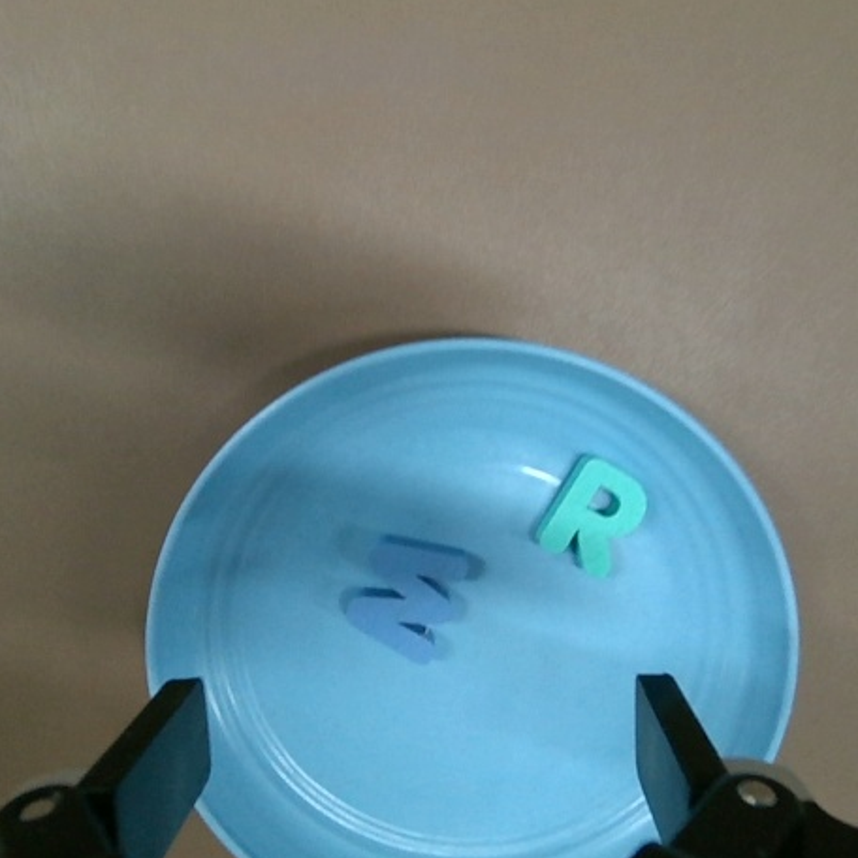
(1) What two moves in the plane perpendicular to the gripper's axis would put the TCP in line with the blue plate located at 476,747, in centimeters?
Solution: right 1.4, then down 5.9
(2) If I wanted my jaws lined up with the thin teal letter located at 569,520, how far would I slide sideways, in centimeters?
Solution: right 4.2
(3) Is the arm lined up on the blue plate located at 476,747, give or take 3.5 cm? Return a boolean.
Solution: false
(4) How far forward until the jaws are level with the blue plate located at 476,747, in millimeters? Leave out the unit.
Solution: 74
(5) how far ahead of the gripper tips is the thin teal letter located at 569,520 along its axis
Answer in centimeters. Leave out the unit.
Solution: 6.4
